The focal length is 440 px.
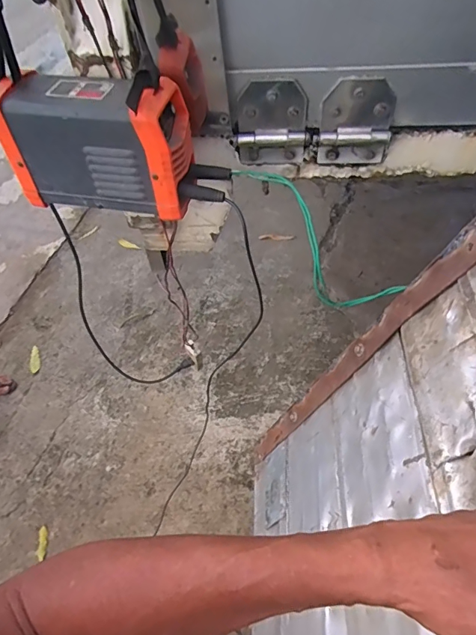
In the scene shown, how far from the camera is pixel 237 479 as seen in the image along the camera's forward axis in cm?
149.9

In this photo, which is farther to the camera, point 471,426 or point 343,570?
point 471,426

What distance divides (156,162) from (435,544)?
0.520 meters

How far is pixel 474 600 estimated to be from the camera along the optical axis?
226 millimetres

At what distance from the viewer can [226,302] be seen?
2065 mm

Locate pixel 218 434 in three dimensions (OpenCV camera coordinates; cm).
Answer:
(-7.4, 44.0, 164.4)

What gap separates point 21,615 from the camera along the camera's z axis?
0.883 feet

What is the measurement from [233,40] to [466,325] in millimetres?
454

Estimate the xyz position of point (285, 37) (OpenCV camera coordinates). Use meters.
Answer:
(0.061, -0.358, 0.569)

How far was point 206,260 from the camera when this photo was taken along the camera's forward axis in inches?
92.21

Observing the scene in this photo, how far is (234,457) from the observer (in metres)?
1.563

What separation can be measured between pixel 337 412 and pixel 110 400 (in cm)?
139.4

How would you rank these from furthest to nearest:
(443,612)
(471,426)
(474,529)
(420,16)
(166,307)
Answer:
(166,307) > (420,16) > (471,426) > (474,529) > (443,612)

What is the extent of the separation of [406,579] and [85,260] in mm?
2758

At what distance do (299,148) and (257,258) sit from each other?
1532 millimetres

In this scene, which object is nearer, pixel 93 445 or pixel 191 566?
pixel 191 566

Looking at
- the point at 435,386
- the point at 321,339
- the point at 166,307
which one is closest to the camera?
the point at 435,386

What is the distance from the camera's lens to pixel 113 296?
7.978ft

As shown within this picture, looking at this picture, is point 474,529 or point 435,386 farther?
point 435,386

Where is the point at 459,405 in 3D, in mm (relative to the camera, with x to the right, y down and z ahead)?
(226, 90, 447)

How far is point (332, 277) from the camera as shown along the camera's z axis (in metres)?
1.971

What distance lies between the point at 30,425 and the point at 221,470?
967mm

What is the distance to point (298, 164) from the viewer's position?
0.725m
